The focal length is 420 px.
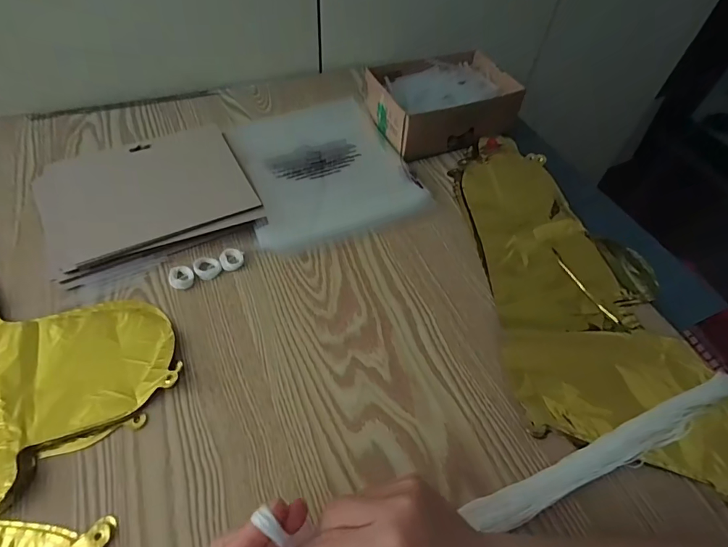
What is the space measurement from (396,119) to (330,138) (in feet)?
0.325

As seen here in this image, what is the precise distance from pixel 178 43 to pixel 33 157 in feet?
0.956

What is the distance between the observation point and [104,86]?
2.125 feet

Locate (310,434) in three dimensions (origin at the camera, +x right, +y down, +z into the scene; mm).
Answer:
(-45, 134, 349)

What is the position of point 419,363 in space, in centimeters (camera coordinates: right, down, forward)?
(5.2, 8.5, 39.1)

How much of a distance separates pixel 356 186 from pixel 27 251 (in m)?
0.367

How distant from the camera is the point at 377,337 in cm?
40.6

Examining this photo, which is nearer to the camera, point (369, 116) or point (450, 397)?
point (450, 397)

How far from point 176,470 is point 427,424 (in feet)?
0.672

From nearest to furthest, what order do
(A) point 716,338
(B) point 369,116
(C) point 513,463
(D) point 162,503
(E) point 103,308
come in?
(D) point 162,503, (C) point 513,463, (E) point 103,308, (B) point 369,116, (A) point 716,338

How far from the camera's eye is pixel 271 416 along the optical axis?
0.355m

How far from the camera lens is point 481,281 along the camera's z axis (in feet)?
1.481

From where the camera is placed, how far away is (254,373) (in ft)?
1.235

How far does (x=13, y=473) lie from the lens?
30.7 cm

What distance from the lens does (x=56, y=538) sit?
0.965 ft

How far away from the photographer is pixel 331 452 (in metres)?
0.341

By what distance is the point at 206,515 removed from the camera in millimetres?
309

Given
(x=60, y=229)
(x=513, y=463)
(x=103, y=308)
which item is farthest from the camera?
(x=60, y=229)

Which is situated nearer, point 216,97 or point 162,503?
point 162,503

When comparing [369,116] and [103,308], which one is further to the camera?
[369,116]

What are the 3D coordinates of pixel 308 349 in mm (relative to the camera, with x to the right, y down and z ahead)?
(-53, 72, 395)

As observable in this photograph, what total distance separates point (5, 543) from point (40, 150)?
1.500 feet

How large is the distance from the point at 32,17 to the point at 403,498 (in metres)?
0.730
